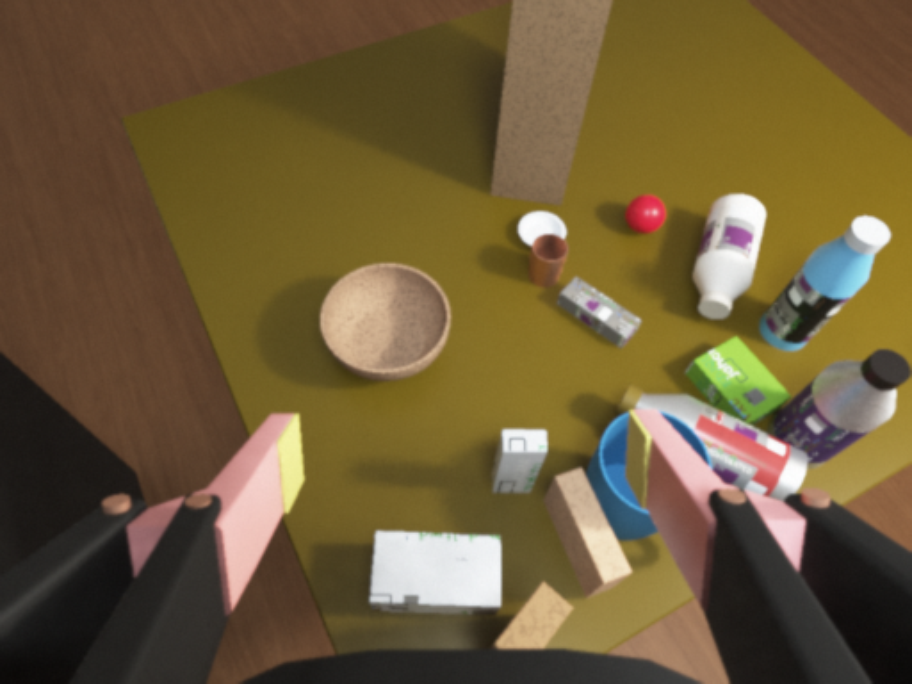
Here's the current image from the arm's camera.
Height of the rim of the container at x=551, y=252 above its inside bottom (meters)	0.045 m
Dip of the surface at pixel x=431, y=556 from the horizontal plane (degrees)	0°
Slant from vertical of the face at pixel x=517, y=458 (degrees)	2°
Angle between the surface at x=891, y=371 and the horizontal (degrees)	1°
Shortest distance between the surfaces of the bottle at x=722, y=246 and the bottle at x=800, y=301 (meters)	0.028 m
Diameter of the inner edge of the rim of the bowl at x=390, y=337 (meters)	0.115 m
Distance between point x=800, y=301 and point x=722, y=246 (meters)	0.096 m
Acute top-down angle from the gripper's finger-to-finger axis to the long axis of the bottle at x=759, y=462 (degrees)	30°
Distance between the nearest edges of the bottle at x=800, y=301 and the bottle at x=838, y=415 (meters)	0.068 m
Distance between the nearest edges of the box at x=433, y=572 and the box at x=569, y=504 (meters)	0.056 m
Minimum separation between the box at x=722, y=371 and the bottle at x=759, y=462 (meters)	0.008 m
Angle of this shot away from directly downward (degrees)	30°
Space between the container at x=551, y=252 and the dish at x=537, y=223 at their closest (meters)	0.009 m
